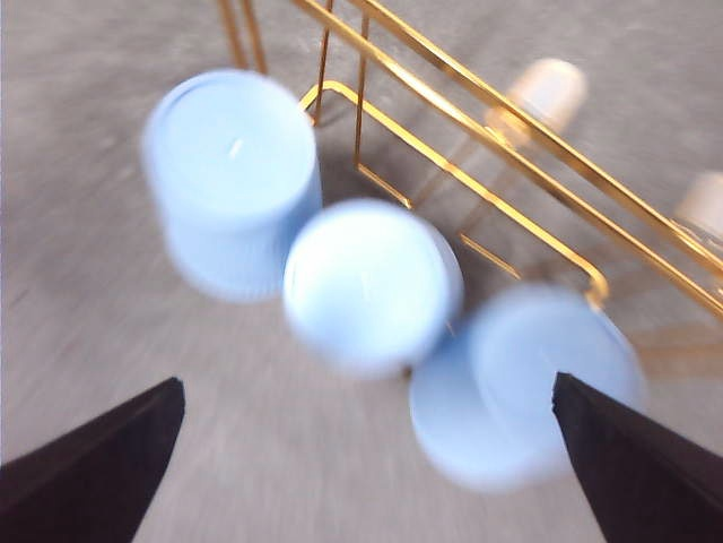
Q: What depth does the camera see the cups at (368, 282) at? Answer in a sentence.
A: The cups at (368, 282) sits 17.4 centimeters from the camera.
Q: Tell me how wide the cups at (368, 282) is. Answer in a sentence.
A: Edge to edge, the cups at (368, 282) spans 6.0 centimeters.
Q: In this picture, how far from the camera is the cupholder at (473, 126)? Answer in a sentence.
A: The cupholder at (473, 126) appears at a camera distance of 15.7 centimeters.
